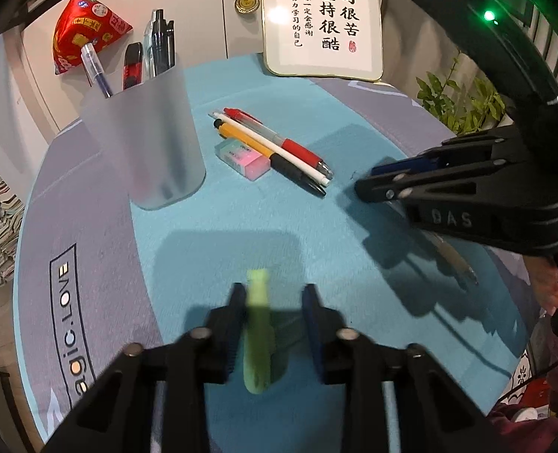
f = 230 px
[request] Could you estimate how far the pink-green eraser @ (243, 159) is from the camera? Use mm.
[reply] 170 millimeters
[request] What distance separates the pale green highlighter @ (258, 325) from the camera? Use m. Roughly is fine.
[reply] 0.11 meters
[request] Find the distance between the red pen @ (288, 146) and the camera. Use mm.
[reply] 184 millimeters
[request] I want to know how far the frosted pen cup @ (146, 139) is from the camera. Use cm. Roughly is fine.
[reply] 11 centimeters
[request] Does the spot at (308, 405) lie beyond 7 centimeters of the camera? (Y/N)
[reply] Y
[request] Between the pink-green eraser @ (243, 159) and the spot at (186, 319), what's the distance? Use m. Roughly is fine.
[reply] 0.12 meters
